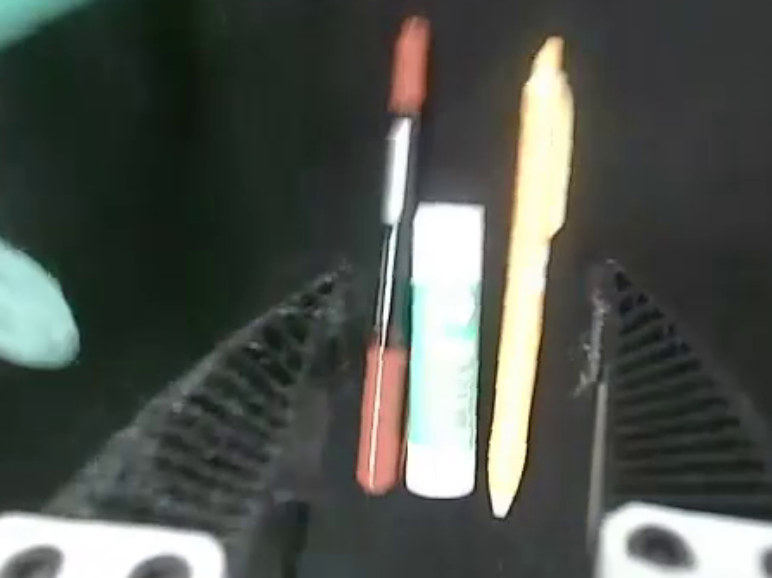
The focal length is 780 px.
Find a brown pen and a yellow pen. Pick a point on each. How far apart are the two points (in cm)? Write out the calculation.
Brown pen: pixel (392, 249), depth ~ 23.0 cm
Yellow pen: pixel (525, 266), depth ~ 23.4 cm
Gap in the image plane ~ 4.0 cm
Depth gap = 23.4 - 23.0 = 0.4 cm
Straight-line distance = sqrt(gap in the image plane**2 + depth gap**2) = sqrt(4.0**2 + 0.4**2) = 4.0 cm
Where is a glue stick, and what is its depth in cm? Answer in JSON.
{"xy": [444, 352], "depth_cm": 22.3}
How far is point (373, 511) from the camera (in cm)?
22.7
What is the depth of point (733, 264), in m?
0.25
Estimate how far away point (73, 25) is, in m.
0.23
